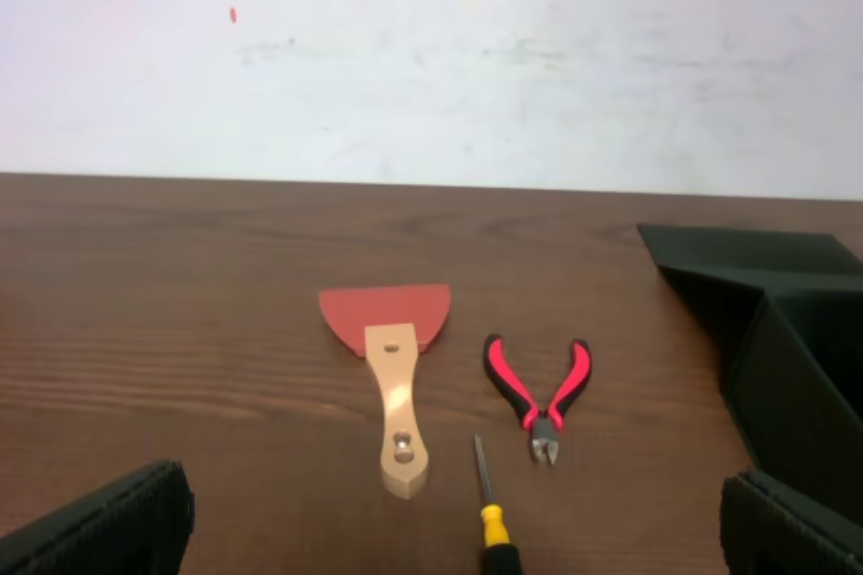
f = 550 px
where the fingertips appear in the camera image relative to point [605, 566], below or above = above
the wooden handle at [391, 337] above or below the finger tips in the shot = above
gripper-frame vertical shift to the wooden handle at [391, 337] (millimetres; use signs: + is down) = 110
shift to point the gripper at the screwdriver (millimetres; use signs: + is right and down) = [19, 139]
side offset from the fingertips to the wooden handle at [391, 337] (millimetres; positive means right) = -46
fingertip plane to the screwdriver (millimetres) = 93
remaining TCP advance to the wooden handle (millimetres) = 248
